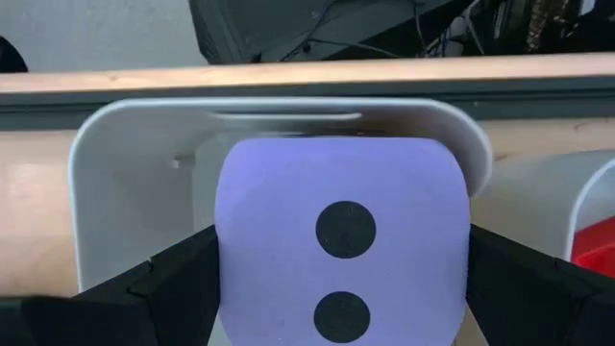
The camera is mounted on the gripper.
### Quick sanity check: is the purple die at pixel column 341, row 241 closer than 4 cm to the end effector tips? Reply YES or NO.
YES.

